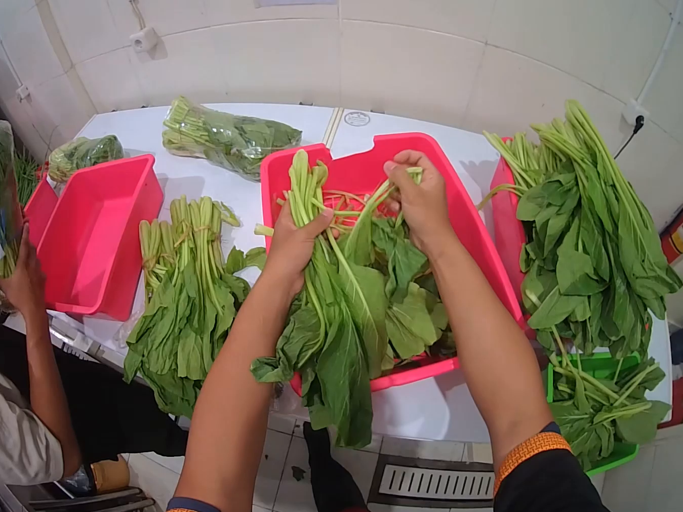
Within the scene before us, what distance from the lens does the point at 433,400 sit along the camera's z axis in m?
0.488

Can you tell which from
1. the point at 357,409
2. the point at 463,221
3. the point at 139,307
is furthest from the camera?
the point at 139,307

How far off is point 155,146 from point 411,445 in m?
1.544

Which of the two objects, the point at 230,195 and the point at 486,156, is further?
the point at 486,156

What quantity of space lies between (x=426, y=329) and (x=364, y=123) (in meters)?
0.629

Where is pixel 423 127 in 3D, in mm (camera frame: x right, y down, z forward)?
(250, -388, 867)

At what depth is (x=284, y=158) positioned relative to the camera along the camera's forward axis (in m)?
0.555

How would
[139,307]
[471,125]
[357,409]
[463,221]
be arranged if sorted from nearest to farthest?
[357,409]
[463,221]
[139,307]
[471,125]

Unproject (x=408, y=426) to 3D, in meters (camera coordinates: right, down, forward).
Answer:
(0.116, 0.293, 0.471)

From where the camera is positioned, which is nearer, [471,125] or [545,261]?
[545,261]

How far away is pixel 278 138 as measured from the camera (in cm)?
66.5

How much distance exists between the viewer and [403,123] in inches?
34.22

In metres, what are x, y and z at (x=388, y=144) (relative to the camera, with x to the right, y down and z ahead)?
(0.093, -0.217, 0.575)

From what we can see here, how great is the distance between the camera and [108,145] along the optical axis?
2.090 ft

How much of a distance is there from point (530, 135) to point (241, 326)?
695mm

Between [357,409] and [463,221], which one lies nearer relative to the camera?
[357,409]

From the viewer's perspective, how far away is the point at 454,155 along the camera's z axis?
79.3 cm

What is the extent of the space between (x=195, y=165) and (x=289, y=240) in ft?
1.775

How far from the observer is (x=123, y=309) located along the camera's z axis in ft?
1.746

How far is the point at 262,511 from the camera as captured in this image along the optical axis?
1046 millimetres

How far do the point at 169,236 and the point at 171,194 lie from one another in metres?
0.152

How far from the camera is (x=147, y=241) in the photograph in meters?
0.564

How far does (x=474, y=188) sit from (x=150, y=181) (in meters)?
0.777
